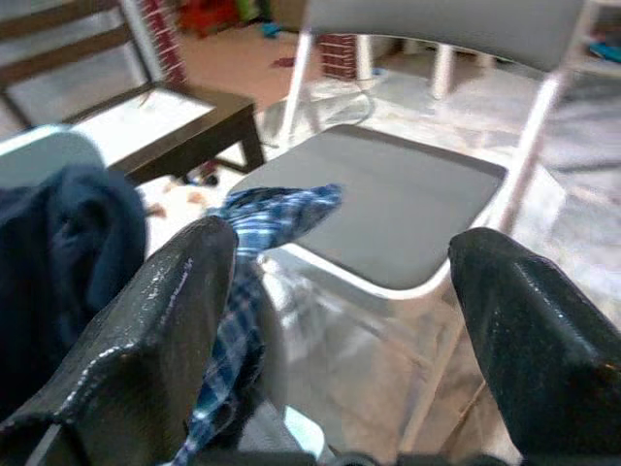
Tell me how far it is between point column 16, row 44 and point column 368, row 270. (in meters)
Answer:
~0.937 m
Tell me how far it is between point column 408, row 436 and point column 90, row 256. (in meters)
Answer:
~0.692 m
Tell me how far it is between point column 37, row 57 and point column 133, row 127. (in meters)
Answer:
~0.287 m
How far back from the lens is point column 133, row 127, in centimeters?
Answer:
~82.4 cm
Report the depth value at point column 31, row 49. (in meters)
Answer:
~0.887 m
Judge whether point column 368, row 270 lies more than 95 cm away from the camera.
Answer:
no
